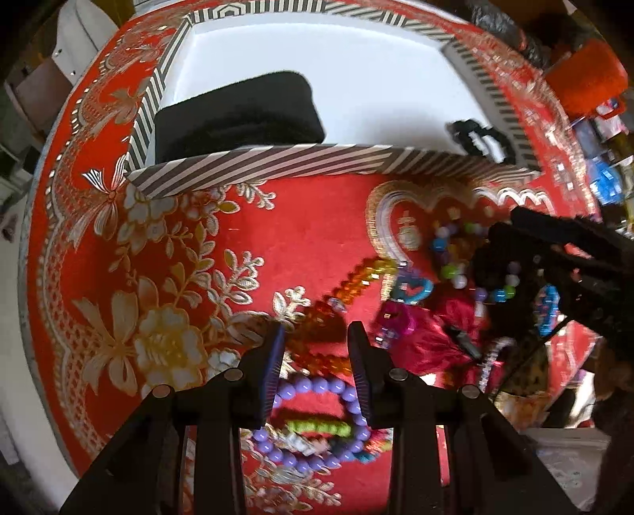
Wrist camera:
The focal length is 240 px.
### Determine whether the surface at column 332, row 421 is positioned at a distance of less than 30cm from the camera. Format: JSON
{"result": true}

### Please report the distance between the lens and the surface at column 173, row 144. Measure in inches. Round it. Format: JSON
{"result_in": 4}

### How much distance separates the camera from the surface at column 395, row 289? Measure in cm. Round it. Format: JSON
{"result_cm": 14}

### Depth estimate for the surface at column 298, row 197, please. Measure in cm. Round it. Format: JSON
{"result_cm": 14}

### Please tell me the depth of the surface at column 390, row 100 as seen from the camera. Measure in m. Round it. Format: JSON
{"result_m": 0.17}

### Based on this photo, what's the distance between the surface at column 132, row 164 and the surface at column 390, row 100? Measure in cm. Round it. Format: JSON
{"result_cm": 20}

